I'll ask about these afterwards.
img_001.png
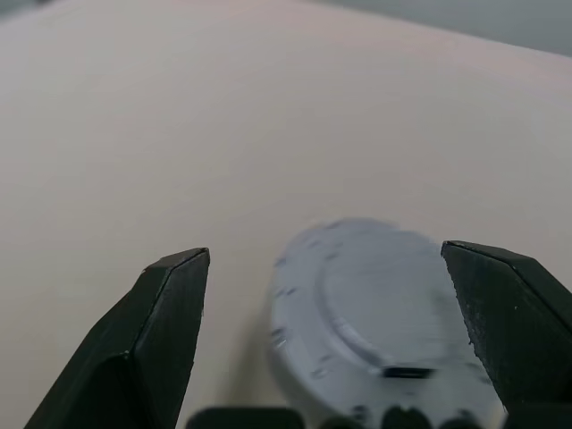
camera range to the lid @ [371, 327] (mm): 98
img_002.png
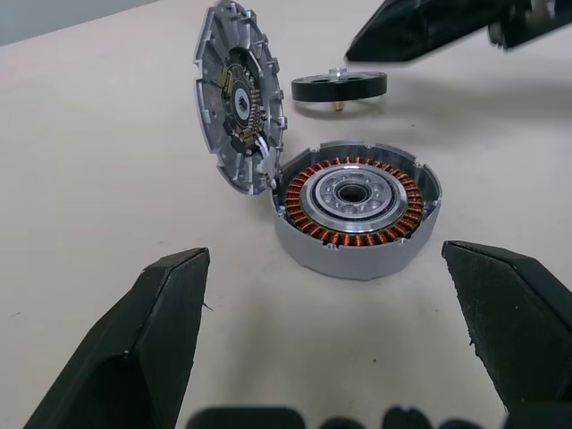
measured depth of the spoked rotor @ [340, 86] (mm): 258
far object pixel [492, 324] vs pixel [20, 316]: pixel [20, 316]
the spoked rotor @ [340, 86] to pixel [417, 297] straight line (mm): 165
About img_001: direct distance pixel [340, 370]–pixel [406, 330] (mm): 22
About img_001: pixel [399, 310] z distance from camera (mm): 102
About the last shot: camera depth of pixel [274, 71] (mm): 191
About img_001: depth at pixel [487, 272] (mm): 82
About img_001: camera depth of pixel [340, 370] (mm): 92
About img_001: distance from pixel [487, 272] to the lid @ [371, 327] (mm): 33
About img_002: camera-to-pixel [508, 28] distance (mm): 178
